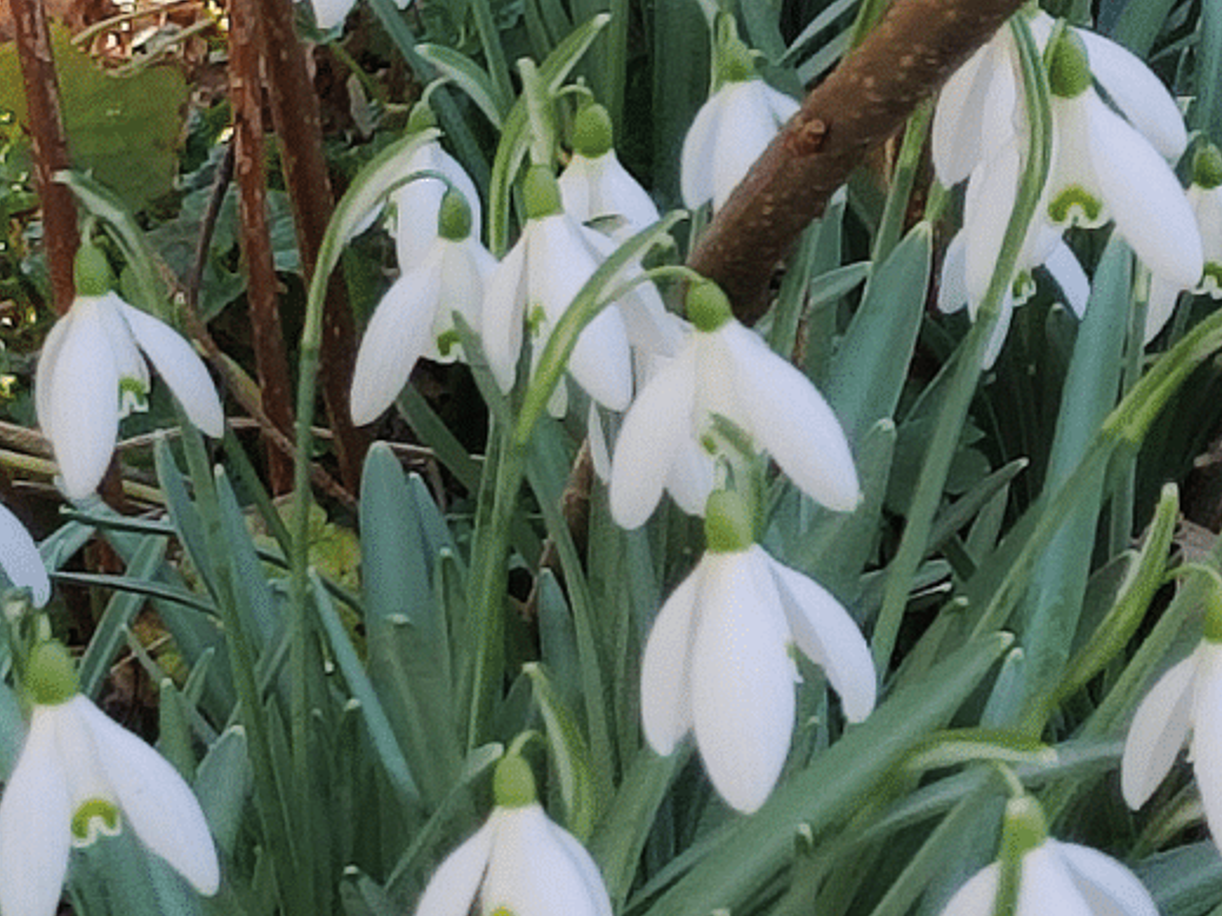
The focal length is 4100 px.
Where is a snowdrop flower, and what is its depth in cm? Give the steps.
Pixel: (745, 660)
Edges: (738, 813), (742, 502)
Span in the image = sqrt((742 - 738)^2 + (813 - 502)^2) = 311 px
Real span: about 3.0 cm
Distance from the camera = focal length * real span / span in the image = 4100 * 3.0 / 311 = 39.5 cm
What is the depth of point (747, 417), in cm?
41.9
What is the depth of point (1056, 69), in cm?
44.2
